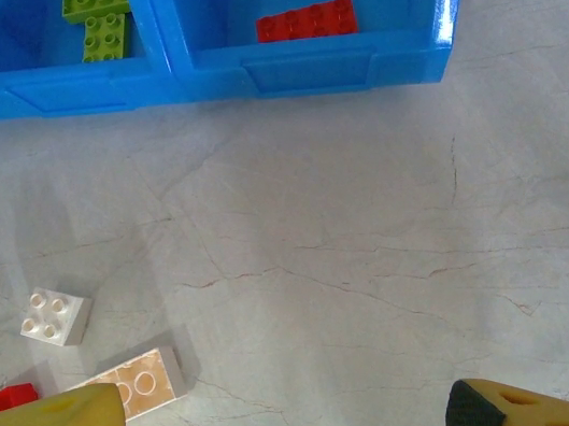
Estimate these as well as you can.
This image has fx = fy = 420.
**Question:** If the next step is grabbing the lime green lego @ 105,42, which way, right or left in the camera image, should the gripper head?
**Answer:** Left.

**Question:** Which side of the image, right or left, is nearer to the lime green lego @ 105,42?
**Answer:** Left.

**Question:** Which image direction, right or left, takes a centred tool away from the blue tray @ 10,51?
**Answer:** Right.

